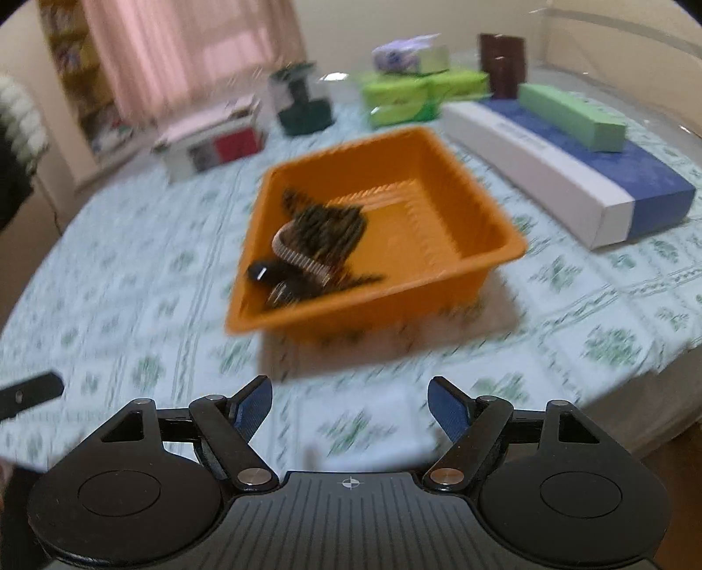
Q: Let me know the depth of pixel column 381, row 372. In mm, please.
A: 230 millimeters from the camera.
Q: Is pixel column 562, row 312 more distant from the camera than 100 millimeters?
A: Yes.
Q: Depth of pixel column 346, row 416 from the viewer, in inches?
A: Its depth is about 8.3 inches.
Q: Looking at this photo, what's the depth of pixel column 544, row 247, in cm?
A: Around 27.4 centimeters.
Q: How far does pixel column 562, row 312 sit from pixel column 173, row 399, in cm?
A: Just about 33.4 centimeters.
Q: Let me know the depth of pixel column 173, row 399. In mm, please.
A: 247 millimeters.
